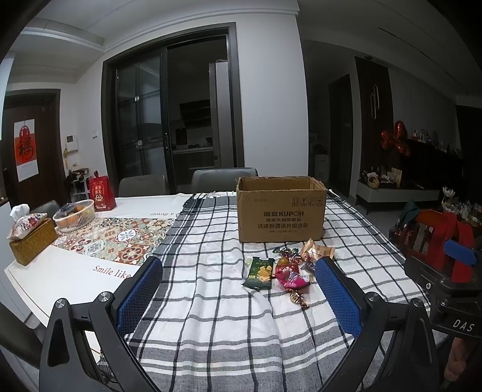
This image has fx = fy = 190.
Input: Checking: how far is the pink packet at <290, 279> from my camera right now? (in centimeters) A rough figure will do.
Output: About 32 centimeters from the camera.
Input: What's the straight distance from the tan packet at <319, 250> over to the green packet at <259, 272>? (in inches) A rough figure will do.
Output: About 6 inches, straight-line.
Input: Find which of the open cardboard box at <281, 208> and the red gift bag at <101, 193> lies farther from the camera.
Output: That would be the red gift bag.
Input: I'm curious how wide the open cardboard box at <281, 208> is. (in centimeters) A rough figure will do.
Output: roughly 23 centimeters
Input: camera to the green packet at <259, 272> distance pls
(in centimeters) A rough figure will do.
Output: It's about 37 centimeters away.
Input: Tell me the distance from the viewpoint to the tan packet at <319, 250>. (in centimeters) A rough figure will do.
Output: It's 40 centimeters away.
